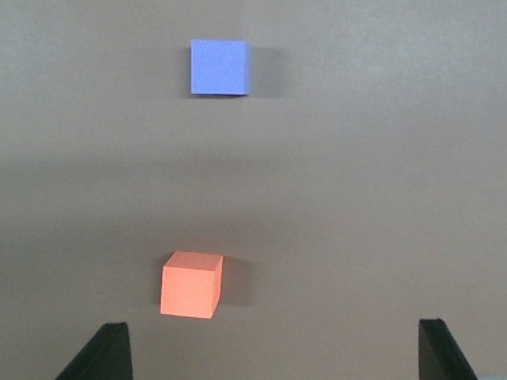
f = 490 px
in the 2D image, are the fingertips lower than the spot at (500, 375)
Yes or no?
No.

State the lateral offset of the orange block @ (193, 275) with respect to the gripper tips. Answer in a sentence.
Lining my fingers up with the orange block @ (193, 275) takes a sideways move of 12cm to the left.

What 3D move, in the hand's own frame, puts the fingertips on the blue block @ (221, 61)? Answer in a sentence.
The fingertips will meet the blue block @ (221, 61) after a gripper-frame move of 8cm to the left, 11cm up and 39cm forward.

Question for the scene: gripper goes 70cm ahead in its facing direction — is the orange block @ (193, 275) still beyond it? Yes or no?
no

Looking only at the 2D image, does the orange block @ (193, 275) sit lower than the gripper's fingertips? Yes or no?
No.

